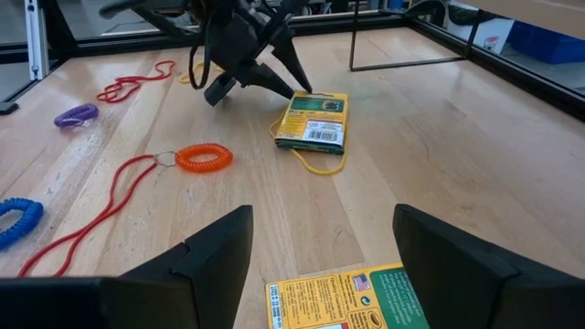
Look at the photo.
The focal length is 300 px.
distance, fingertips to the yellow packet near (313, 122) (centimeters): 23.3
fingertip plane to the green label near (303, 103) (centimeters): 27.5
